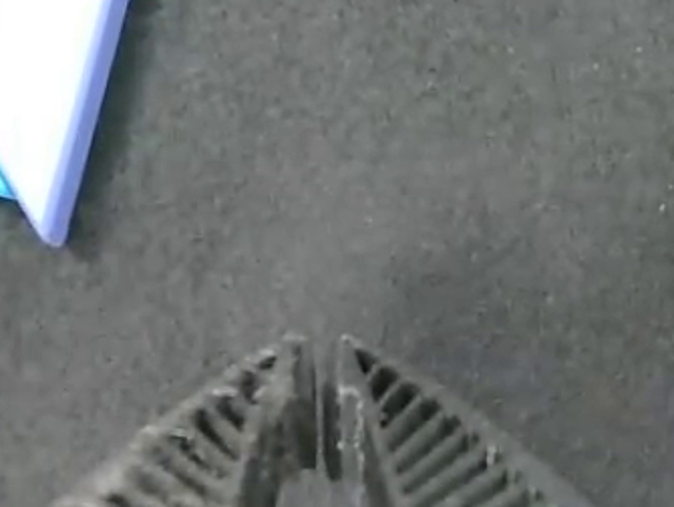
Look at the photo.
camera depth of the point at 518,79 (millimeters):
159
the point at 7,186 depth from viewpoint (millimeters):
151
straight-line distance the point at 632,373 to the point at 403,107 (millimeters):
61
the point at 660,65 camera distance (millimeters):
158
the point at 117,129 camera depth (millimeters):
161
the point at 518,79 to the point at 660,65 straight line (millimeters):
26
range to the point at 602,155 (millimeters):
156
